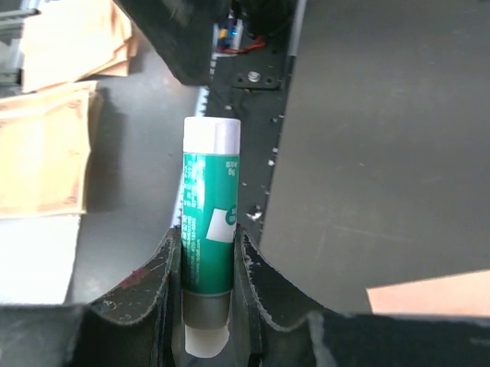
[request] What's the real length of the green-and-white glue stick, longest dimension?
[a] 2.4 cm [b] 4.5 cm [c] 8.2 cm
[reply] c
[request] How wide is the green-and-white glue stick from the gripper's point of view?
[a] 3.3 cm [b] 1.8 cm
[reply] b
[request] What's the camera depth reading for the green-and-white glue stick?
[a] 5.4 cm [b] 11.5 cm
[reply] b
